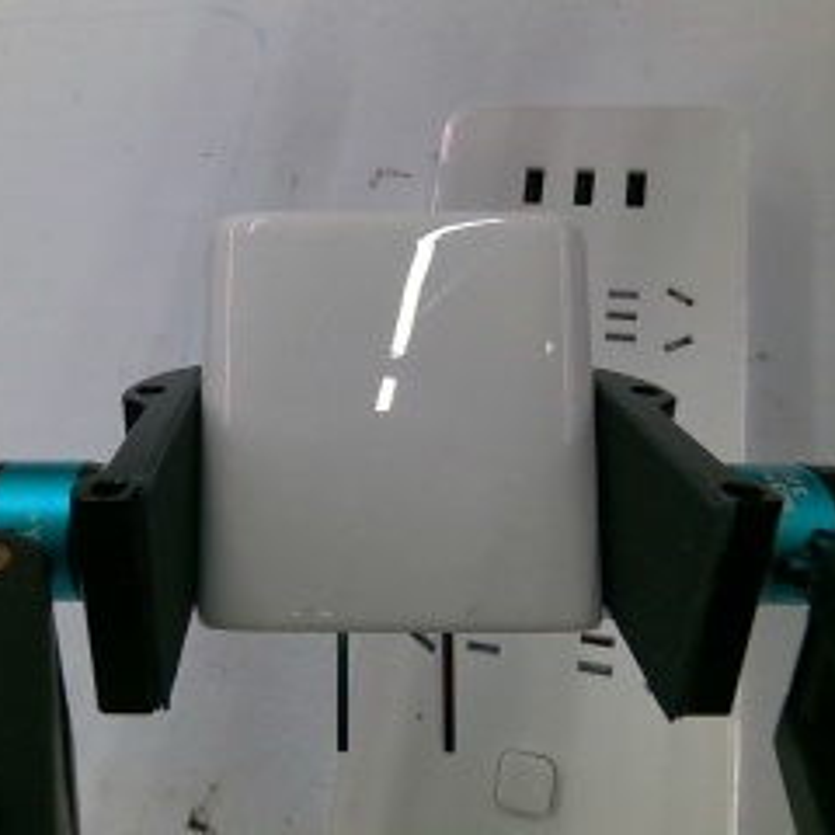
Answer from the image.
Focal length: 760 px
If a tool must reach the white power strip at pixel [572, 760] from the side not facing the white charger block at pixel [398, 516], is that right or left, from the camera's view?
right
Sweeping across the image from its right edge, which of the white charger block at pixel [398, 516] or the white power strip would the gripper draw level with first?
the white power strip
